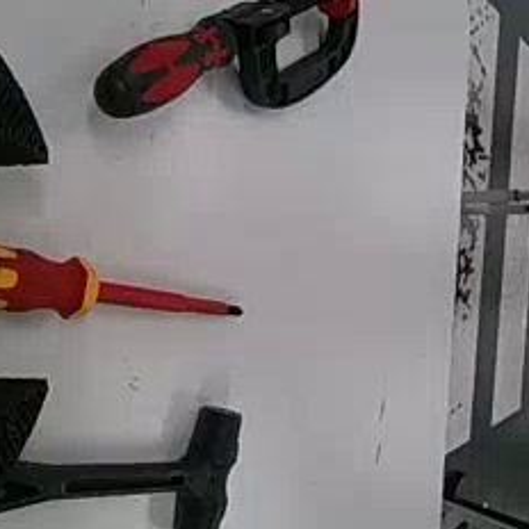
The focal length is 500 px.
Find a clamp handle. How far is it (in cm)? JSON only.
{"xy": [158, 71], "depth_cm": 19.8}
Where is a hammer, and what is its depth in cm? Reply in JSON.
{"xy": [37, 484], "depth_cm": 19.3}
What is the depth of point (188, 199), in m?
0.257
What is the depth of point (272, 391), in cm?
31.3
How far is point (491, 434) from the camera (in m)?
2.845
